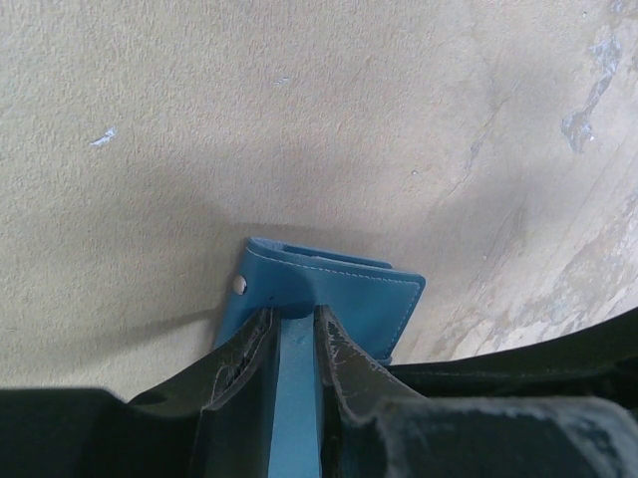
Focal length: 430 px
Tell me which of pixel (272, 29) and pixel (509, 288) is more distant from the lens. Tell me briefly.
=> Out of pixel (272, 29) and pixel (509, 288), the one further from the camera is pixel (509, 288).
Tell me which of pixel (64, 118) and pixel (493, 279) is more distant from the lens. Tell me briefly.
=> Out of pixel (64, 118) and pixel (493, 279), the one further from the camera is pixel (493, 279).
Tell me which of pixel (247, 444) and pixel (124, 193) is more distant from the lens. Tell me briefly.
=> Out of pixel (247, 444) and pixel (124, 193), the one further from the camera is pixel (124, 193).
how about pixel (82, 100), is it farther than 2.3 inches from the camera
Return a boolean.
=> true
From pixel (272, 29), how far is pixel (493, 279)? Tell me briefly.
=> The straight-line distance between pixel (272, 29) and pixel (493, 279) is 7.2 inches.
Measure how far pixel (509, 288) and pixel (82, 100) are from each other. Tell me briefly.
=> As the crow flies, pixel (509, 288) to pixel (82, 100) is 9.4 inches.
